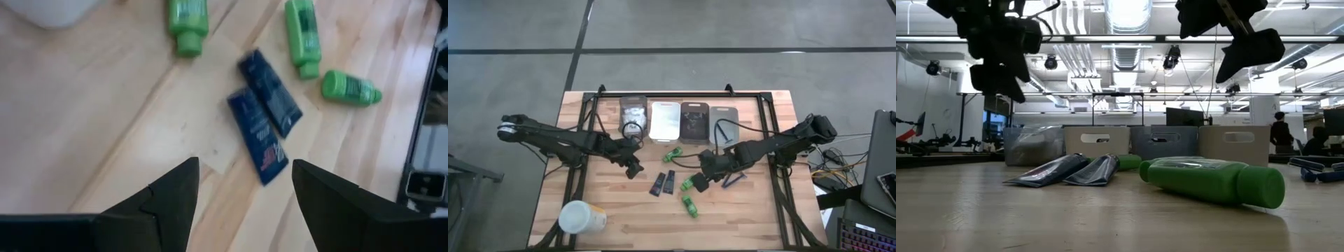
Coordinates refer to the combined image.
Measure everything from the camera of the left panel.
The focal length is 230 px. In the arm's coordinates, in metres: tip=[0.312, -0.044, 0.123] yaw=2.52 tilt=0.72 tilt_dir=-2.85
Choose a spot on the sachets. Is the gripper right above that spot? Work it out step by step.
Sachets: at (258, 136)
Spot straight below the gripper: (177, 170)
Offset right in the image ≈ 0.075 m
Offset up in the image ≈ 0.034 m
Image right, in the arm's axes = (cos(yaw), sin(yaw)) = (cos(2.52), sin(2.52)) = (-0.813, 0.582)
Image up, in the arm's axes = (-sin(yaw), cos(yaw)) = (-0.582, -0.813)
Move = offset right * image right + offset up * image up = 0.075 * (-0.813, 0.582) + 0.034 * (-0.582, -0.813) = (-0.081, 0.016) m
Goal = tip + move = (0.312, -0.044) + (-0.081, 0.016) = (0.231, -0.028) m
Distance to move = sqrt((-0.081)^2 + 0.016^2) = 0.083 m
Lined up (within 0.02 m)? 0.083 >= 0.02, so no
